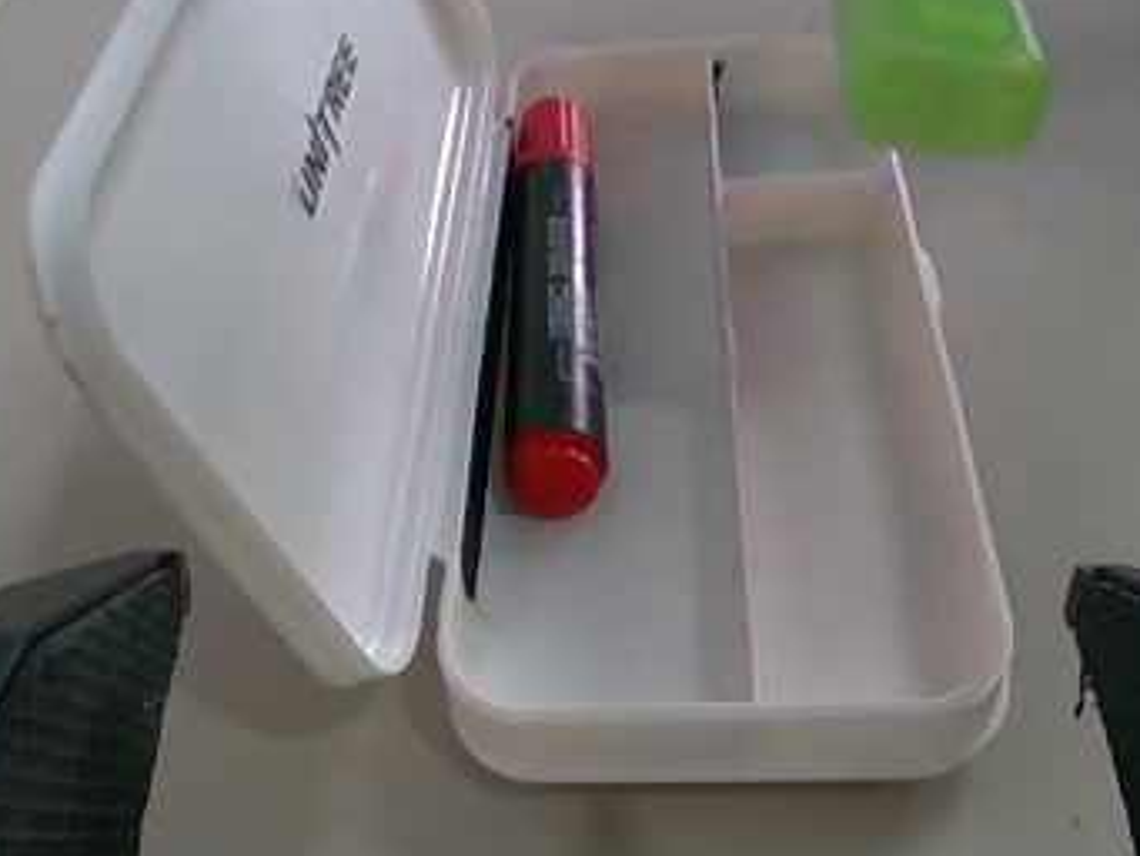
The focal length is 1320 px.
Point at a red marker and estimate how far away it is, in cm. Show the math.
Pixel: (549, 302)
Edges: (506, 307), (593, 307)
Size in the image = 593 - 506 = 87 px
Real size ~ 1.5 cm
Depth = focal length * real size / size in the image = 1320 * 1.5 / 87 = 22.8 cm
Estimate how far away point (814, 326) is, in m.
0.247
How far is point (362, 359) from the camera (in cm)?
18.8
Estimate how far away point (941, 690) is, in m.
0.191
